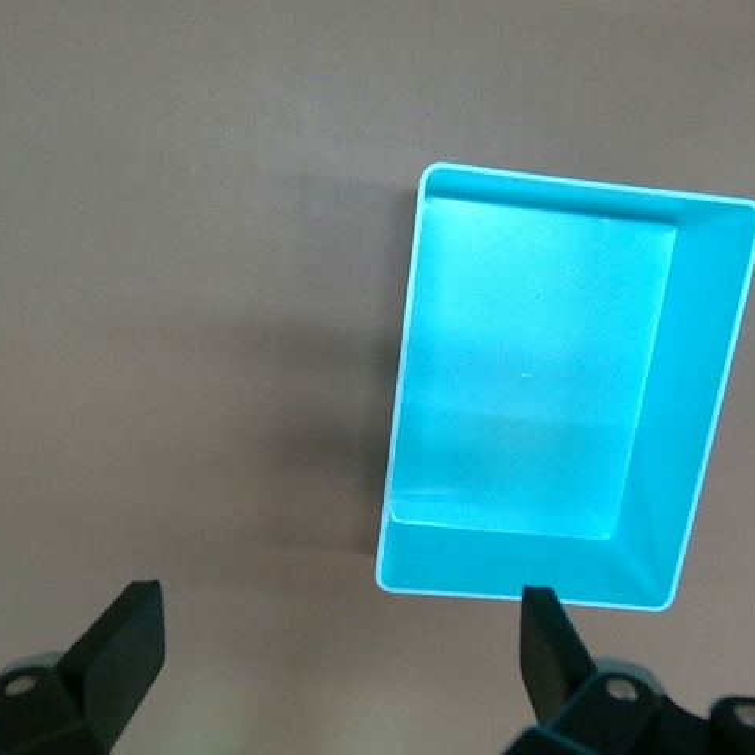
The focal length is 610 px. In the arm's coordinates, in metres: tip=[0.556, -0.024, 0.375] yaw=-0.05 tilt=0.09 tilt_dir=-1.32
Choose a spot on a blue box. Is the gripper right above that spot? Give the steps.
Blue box: at (574, 310)
Where the gripper would land: (359, 363)
Offset right in the picture ≈ 0.189 m
Offset up in the picture ≈ 0.043 m
Picture right, in the arm's axes = (cos(yaw), sin(yaw)) = (cos(-0.05), sin(-0.05)) = (0.999, -0.050)
Picture up, in the arm's axes = (-sin(yaw), cos(yaw)) = (0.050, 0.999)
Move = offset right × picture right + offset up × picture up = 0.189 × (0.999, -0.050) + 0.043 × (0.050, 0.999) = (0.191, 0.034) m
Target = tip + move = (0.556, -0.024) + (0.191, 0.034) = (0.747, 0.010) m
Distance to move = √(0.191² + 0.034²) = 0.194 m
Lined up (within 0.02 m)? 0.194 ≥ 0.02, so no
